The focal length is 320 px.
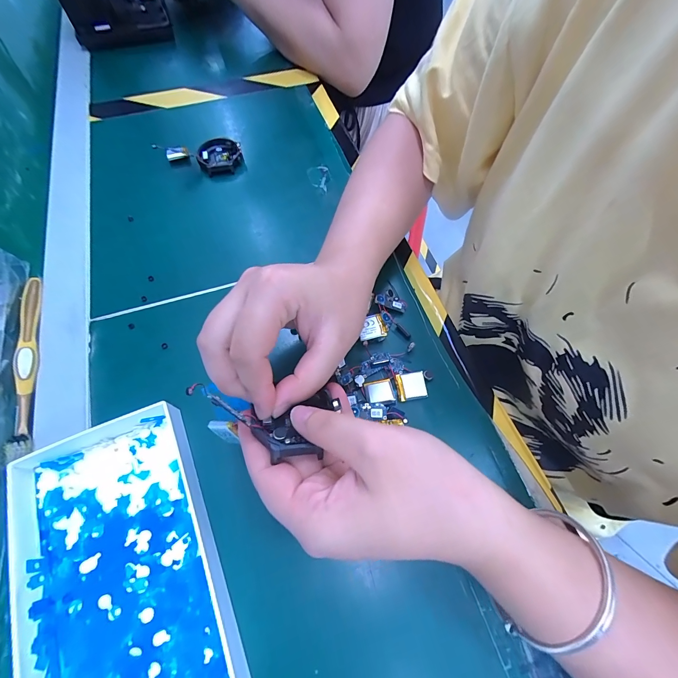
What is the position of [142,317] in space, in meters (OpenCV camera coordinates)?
(-0.175, -0.019, 0.284)

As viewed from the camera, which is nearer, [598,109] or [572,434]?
[598,109]

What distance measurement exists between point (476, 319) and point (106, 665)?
33.4cm

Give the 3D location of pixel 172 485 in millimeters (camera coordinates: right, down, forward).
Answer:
(-114, 101, 219)

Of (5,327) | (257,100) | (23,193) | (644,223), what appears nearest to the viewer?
(644,223)

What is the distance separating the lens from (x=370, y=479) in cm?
14.1

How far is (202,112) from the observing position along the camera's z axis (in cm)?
41.8

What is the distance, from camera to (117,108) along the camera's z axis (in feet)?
1.364

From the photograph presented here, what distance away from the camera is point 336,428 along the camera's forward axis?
0.156 metres

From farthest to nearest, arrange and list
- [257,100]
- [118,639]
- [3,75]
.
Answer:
[3,75] → [257,100] → [118,639]

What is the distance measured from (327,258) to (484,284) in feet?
0.414

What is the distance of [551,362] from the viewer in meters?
0.230

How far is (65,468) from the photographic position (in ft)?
0.720

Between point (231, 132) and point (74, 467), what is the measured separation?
38.8 centimetres

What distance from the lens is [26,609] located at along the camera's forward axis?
7.06 inches

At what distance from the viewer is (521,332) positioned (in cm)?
25.6

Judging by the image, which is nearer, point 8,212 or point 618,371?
point 618,371

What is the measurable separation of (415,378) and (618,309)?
13.3 cm

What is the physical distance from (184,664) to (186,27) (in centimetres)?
78.6

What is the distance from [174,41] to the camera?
0.504 metres

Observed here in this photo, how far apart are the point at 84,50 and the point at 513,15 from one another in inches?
24.52

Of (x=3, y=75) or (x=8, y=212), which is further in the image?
(x=3, y=75)

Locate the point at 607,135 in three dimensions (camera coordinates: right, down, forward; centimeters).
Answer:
(14.0, -10.6, 16.6)
